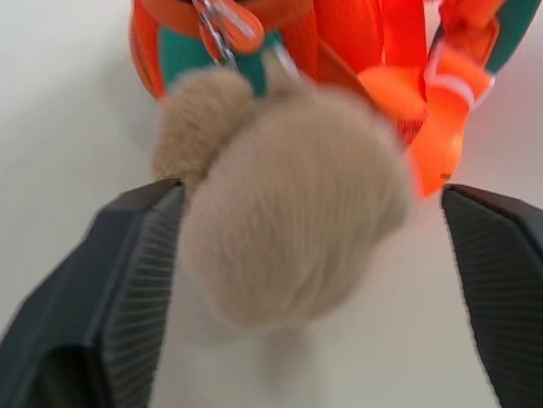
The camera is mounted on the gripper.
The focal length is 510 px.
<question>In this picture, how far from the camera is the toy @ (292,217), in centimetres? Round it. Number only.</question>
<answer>12</answer>
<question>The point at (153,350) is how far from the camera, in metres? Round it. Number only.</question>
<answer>0.08</answer>
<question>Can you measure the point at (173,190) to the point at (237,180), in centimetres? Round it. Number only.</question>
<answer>3</answer>
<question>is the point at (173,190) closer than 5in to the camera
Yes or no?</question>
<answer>Yes</answer>
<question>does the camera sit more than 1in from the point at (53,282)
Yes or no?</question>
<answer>Yes</answer>
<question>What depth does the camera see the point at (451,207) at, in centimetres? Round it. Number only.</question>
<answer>10</answer>
